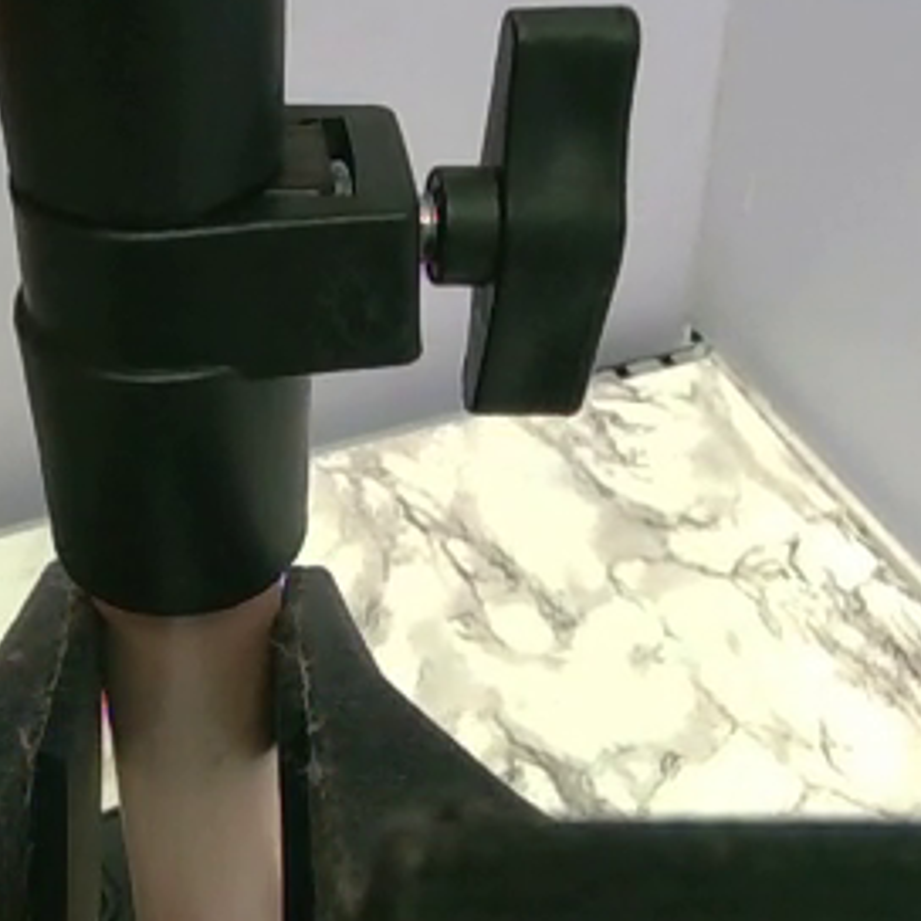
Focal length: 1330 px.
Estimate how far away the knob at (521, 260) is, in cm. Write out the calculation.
Real size ~ 3.5 cm
Endpoints: (510, 410), (540, 9)
Apparent size = sqrt((540 - 510)**2 + (410 - 9)**2) = 402 px
Depth = focal length * real size / apparent size = 1330 * 3.5 / 402 = 11.6 cm
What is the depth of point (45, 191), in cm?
10.6
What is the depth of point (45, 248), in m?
0.108
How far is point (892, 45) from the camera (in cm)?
59.9
